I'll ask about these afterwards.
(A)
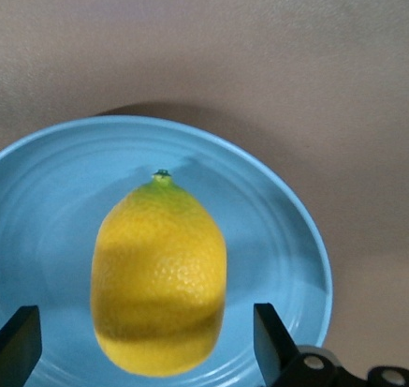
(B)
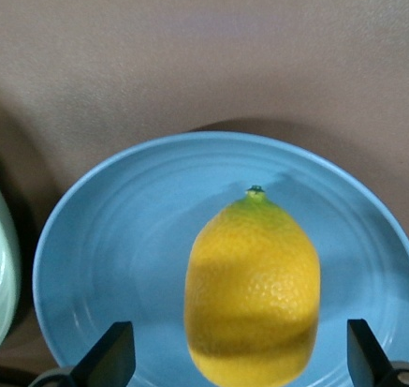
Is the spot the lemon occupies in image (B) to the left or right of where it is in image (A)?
Right
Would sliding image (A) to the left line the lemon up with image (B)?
No
